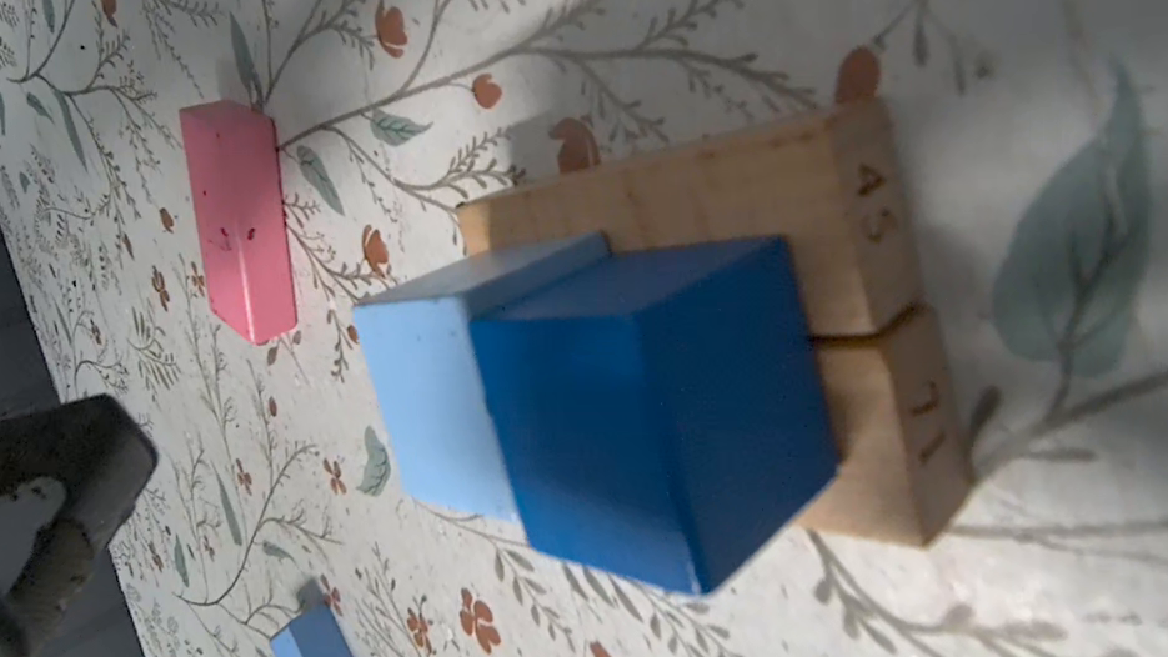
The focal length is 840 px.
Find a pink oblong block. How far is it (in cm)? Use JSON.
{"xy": [231, 140], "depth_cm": 22.4}
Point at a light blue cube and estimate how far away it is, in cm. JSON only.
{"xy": [315, 633], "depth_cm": 29.0}
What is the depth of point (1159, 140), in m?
0.086
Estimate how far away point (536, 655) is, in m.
0.201
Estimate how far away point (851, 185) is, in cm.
9.9
